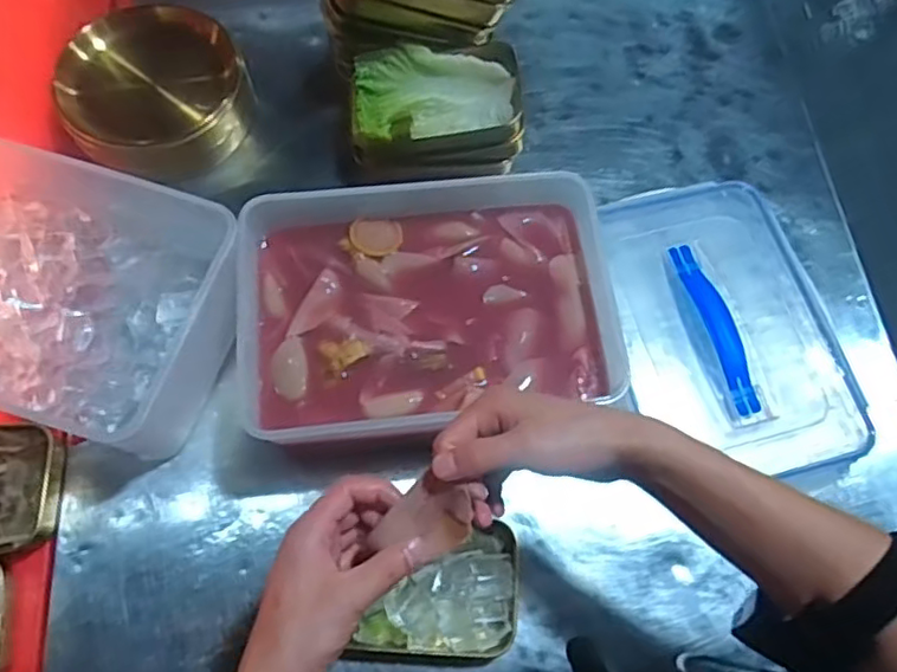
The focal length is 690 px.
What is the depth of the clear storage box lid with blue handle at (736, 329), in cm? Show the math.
Endpoints: (698, 184), (771, 474)
Actual size ≈ 29.9 cm
Size in the image = √((771 - 698)² + (474 - 184)²) = 299 px
Depth = focal length · actual size / size in the image = 690 · 29.9 / 299 = 69.0 cm
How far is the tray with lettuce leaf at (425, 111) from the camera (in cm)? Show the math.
Endpoints: (349, 111), (523, 111)
Actual size ≈ 18.6 cm
Size in the image = 523 - 349 = 174 px
Depth = focal length · actual size / size in the image = 690 · 18.6 / 174 = 73.8 cm
